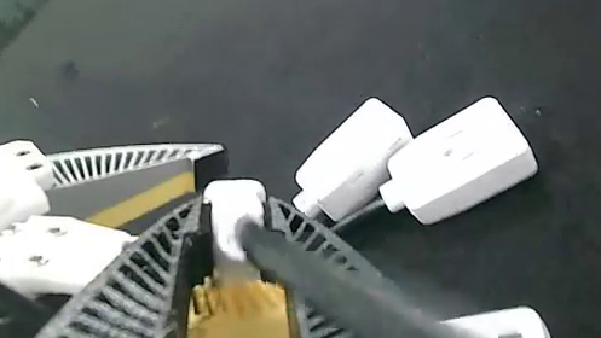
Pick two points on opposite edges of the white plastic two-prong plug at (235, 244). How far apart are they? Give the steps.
Actual span ≈ 2.3 cm
Edge pixels: (235, 180), (235, 280)
Span in the image = 280 − 180 = 100 px
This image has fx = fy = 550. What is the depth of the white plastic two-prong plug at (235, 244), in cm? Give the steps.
Distance = focal length × actual span / span in the image = 550 × 2.3 / 100 = 12.7 cm
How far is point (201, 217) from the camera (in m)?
0.124
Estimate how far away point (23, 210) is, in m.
0.163
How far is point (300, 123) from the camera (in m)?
0.294
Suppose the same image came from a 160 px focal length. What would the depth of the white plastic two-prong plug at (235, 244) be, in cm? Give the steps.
Distance = focal length × actual span / span in the image = 160 × 2.3 / 100 = 3.7 cm
